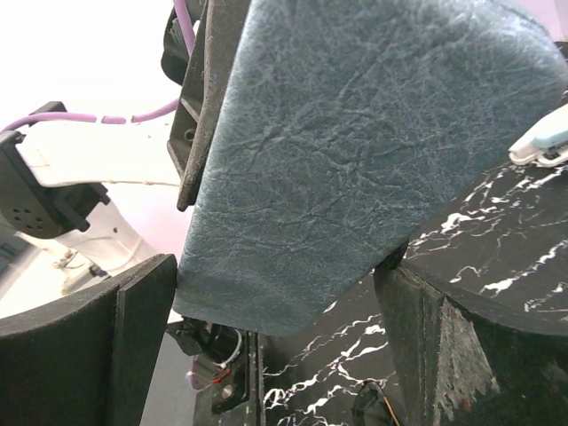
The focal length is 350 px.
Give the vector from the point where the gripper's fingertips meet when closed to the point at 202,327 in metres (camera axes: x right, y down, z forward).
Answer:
(-0.114, 0.149, 0.370)

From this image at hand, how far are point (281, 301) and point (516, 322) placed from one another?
0.288 ft

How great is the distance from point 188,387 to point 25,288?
1.231 meters

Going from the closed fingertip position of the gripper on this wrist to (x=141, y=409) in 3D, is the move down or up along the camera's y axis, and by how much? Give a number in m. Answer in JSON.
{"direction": "down", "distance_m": 0.035}

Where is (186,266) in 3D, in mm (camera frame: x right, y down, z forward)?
(-36, 19, 129)

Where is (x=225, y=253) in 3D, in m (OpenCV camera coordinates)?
(-0.021, 0.013, 0.122)

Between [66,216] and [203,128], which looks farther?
[66,216]

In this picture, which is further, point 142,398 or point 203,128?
point 203,128

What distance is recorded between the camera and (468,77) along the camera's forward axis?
73 millimetres

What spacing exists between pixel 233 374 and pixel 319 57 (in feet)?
1.865

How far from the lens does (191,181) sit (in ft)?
0.376

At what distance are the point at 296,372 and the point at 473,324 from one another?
46.3cm

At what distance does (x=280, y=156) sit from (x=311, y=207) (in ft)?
0.067

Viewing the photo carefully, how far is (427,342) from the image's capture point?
8.7cm

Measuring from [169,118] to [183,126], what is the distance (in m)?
0.164

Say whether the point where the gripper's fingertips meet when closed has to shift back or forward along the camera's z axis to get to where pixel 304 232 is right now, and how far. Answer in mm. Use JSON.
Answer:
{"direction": "back", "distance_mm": 37}

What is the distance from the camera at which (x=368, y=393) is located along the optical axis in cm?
40.4

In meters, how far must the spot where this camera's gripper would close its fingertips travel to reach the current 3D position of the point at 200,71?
0.091

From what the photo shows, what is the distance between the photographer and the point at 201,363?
0.592 m

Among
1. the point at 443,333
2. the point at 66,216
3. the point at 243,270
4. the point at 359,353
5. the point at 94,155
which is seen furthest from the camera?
the point at 359,353

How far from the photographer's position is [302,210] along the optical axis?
10.6cm

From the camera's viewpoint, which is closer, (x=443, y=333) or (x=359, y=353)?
(x=443, y=333)

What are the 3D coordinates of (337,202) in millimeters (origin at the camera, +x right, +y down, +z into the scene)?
(15, -4, 102)

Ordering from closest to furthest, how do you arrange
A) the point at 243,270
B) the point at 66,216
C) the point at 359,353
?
the point at 243,270, the point at 66,216, the point at 359,353

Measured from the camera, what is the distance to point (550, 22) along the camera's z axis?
0.610 meters

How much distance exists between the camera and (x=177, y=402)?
598 mm

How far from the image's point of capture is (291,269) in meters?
0.127
